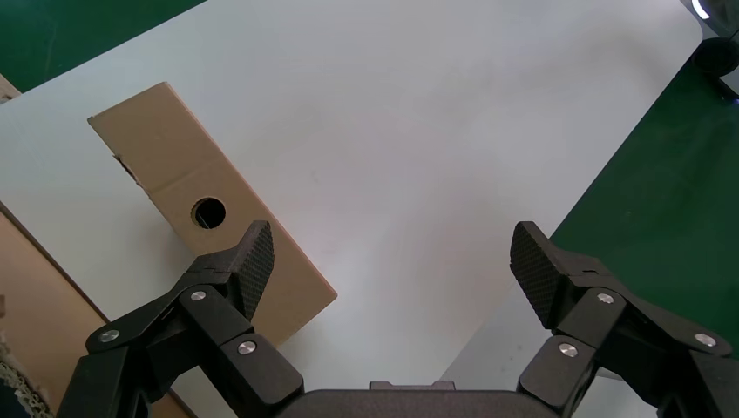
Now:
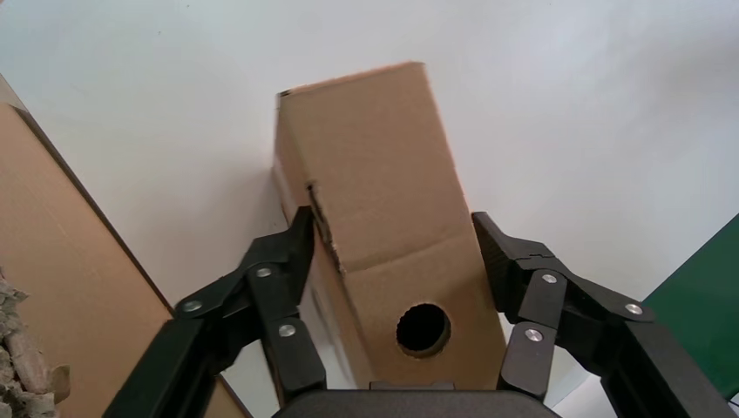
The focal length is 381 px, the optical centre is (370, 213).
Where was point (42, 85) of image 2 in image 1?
[1, 175]
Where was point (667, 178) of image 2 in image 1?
[523, 164]
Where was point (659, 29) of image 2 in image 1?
[478, 59]
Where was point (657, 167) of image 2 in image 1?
[511, 156]
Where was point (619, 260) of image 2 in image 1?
[501, 235]
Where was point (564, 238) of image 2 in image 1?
[446, 224]
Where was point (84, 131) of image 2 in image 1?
[35, 202]
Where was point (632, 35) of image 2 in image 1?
[458, 66]
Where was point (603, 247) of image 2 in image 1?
[484, 227]
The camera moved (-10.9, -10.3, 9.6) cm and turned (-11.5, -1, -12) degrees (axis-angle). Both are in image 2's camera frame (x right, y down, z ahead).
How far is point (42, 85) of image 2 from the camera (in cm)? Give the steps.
Match in image 1: (1, 175)
Lens distortion: small
Without the rotation = (1, 175) rotated by (11.5, 1, 12) degrees = (16, 16)
Shift in y = 16 - 85 = -69 px
Pixels from centre = 16 - 213 = -197 px
Depth = (focal length * move down - pixels from centre * move ahead) / shift = (381 * (-10.3) - (-197) * 9.6) / (-69) = (-3924.3 - (-1891.2)) / (-69) = -2033.1 / (-69) = 29.5 cm
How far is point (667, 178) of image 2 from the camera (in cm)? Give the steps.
Match in image 1: (523, 164)
Lens distortion: small
Without the rotation = (523, 164) rotated by (11.5, 1, 12) degrees = (552, 119)
Shift in x = 552 - 667 = -115 px
Pixels from centre = 552 - 370 = 182 px
Depth = (focal length * move right - pixels from centre * move ahead) / shift = (381 * (-10.9) - 182 * 9.6) / (-115) = (-4152.9 - 1747.2) / (-115) = -5900.1 / (-115) = 51.3 cm
